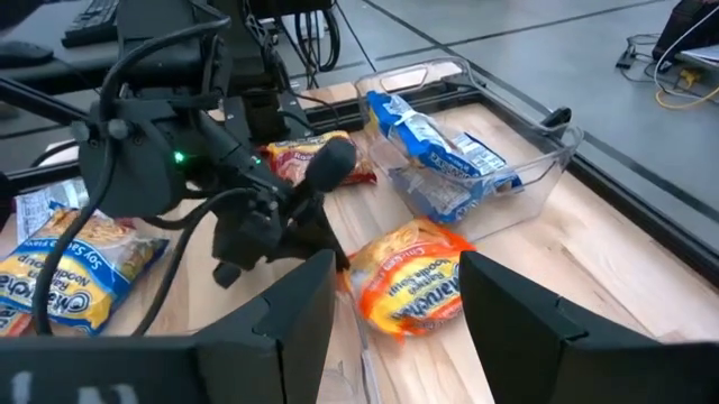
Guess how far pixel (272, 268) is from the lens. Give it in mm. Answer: 386 millimeters.
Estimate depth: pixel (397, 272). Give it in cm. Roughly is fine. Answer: 33 centimeters.
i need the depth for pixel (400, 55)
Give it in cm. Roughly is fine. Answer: 299 centimeters.
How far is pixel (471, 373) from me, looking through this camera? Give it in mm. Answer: 297 millimeters.
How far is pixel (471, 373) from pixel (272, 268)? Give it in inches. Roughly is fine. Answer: 8 inches.
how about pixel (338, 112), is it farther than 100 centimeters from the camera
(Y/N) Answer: N.
